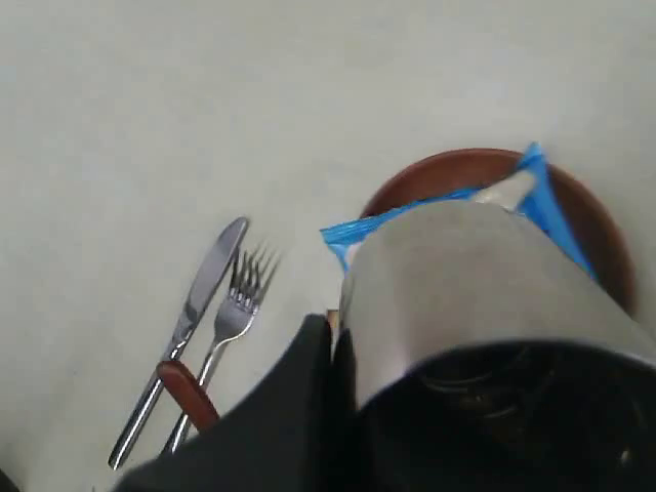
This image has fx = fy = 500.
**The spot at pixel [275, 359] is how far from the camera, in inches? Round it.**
13 inches

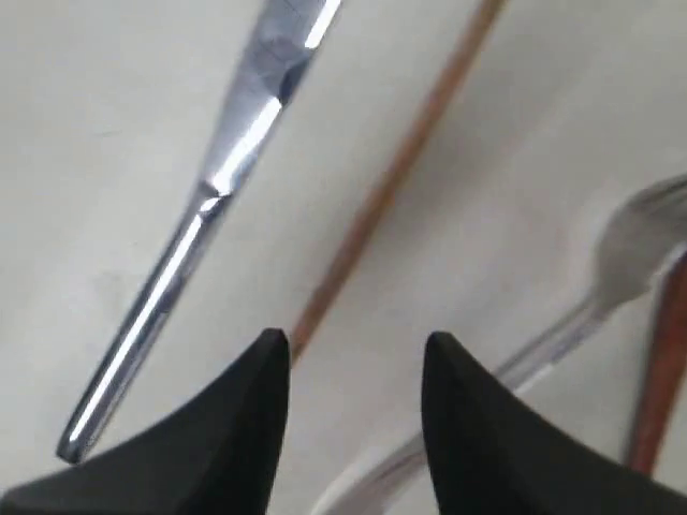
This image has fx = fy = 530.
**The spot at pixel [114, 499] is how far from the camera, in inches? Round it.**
2 inches

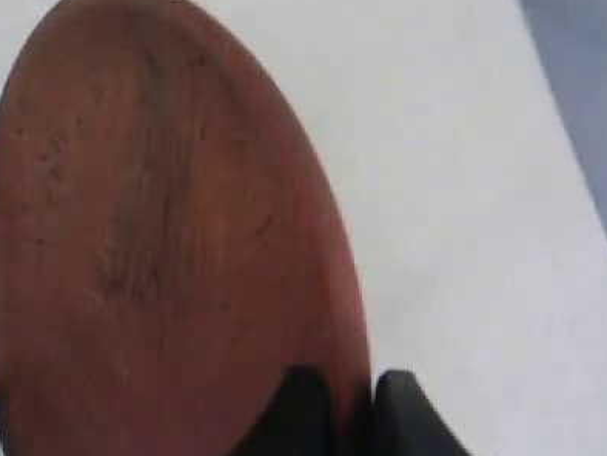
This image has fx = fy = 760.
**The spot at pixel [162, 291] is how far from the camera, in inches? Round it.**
6 inches

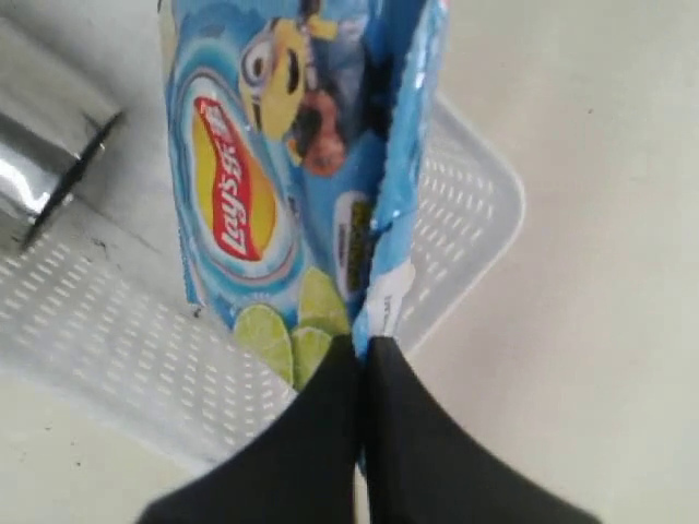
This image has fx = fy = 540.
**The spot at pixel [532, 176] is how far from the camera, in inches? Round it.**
11 inches

